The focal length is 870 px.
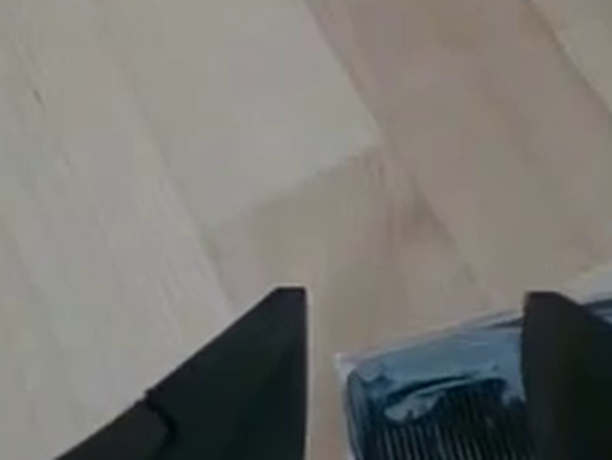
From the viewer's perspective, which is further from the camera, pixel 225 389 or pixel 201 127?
pixel 201 127

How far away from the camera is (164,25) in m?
0.214

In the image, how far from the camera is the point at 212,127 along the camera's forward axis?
0.202m

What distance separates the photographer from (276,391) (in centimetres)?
8.0

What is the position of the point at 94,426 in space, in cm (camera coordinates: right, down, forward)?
(-4.2, 3.9, 18.0)

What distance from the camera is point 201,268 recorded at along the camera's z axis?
0.622ft

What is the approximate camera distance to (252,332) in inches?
3.59

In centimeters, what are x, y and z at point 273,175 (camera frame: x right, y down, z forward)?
(-0.7, -1.3, 19.6)

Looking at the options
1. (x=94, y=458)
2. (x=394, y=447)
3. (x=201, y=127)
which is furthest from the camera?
(x=201, y=127)

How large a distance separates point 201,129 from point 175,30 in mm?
29

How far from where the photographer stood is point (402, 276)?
0.184 metres

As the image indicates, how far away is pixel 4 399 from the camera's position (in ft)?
0.604

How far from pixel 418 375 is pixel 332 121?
2.42 inches

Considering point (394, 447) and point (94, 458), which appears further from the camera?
point (394, 447)

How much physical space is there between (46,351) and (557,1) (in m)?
0.141

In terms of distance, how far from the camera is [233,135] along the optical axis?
201 millimetres

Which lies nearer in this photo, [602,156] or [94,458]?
[94,458]

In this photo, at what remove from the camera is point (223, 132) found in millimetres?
201

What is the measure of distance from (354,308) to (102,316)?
0.054 m

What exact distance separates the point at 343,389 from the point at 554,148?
7.0cm

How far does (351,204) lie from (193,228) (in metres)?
0.035

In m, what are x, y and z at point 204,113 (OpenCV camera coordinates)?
(-0.024, -0.027, 0.204)

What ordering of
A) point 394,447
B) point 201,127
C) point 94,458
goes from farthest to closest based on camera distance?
point 201,127 → point 394,447 → point 94,458
